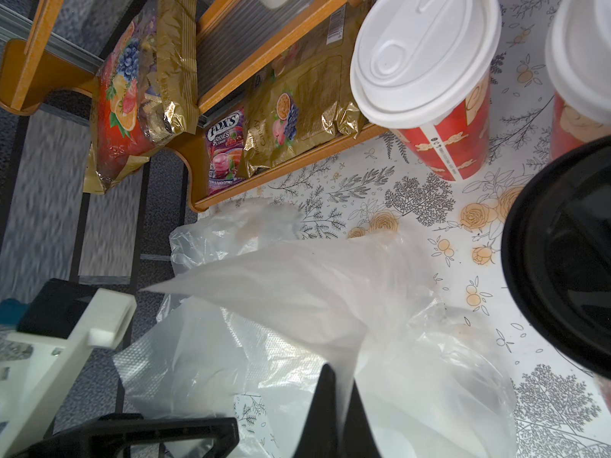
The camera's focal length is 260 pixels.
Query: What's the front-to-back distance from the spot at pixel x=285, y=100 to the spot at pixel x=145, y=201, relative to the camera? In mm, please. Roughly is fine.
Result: 208
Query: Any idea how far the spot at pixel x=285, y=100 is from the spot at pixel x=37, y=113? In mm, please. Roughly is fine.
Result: 449
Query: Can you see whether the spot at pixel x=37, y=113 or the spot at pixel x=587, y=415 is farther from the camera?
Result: spot at pixel x=37, y=113
